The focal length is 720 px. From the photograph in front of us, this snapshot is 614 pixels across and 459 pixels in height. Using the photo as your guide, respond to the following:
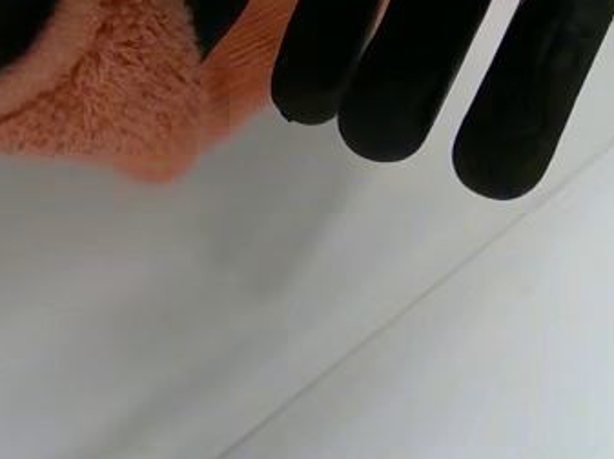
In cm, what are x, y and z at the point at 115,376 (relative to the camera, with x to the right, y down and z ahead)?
(-5.4, 4.1, 20.2)

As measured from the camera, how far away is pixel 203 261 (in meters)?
0.22

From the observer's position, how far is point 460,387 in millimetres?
254

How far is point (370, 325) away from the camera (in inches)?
9.41

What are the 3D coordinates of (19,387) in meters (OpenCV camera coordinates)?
(-0.077, 0.042, 0.191)

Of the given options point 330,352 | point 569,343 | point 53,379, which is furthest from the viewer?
point 569,343

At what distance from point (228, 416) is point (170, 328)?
0.103ft

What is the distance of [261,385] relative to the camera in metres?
0.22

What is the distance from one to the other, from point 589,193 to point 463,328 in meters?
0.08

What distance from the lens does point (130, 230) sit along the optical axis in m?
0.21

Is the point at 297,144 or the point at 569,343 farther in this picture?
the point at 569,343

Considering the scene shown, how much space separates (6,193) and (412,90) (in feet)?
0.41

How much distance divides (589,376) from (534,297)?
0.04m

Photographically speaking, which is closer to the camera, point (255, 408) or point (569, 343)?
point (255, 408)

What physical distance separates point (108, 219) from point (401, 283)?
100 mm

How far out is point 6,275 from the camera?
0.19 m

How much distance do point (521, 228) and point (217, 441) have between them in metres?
0.13

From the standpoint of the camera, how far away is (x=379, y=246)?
242mm

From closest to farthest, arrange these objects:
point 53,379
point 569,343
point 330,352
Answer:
point 53,379 → point 330,352 → point 569,343

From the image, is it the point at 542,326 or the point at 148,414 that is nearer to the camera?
the point at 148,414

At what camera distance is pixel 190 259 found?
21.4 cm

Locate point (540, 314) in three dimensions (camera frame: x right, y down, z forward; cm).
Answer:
(8.6, 3.1, 27.1)

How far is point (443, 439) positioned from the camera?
25.0cm
